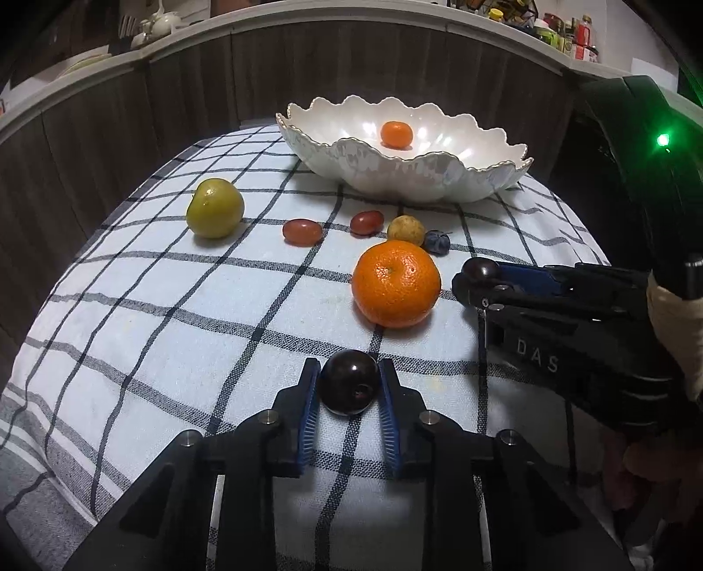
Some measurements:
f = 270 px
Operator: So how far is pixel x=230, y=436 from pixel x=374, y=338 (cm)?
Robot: About 9.2 cm.
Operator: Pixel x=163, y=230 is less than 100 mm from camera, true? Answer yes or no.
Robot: No.
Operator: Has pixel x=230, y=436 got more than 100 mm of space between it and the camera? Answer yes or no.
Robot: No.
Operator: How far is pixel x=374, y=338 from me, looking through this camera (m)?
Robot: About 0.142 m.
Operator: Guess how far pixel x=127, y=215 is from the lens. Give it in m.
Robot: About 0.221 m.
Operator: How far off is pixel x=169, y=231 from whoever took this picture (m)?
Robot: About 0.202 m.
